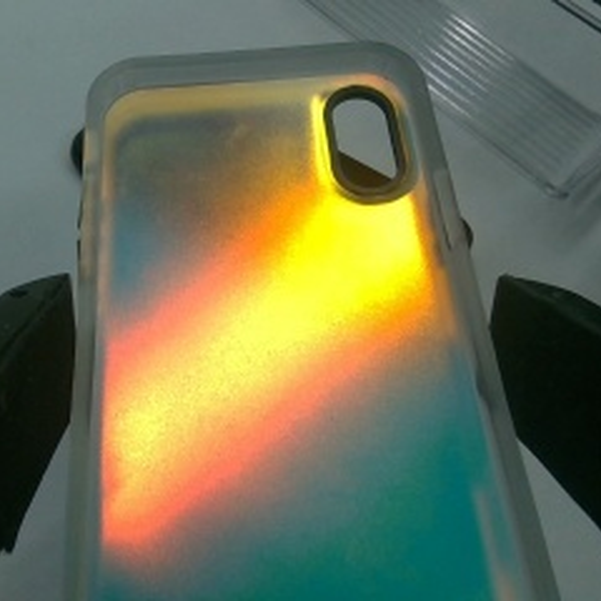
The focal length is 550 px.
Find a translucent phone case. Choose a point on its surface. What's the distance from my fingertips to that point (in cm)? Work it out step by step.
Where the fingertips would meet: at (274, 310), depth ≈ 11.2 cm
Translucent phone case: at (281, 376), depth ≈ 8.1 cm
Forward = object depth - fingertip depth = 8.1 - 11.2 = -3.1 cm
Right of the fingertips ≈ -0.2 cm
Down from the fingertips ≈ 0.9 cm
Straight-line distance = √(forward² + right² + down²) = √((-3.1)² + (-0.2)² + 0.9²) = 3.2 cm
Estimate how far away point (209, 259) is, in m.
0.089
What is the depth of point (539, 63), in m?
0.342
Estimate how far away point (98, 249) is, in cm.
9.0
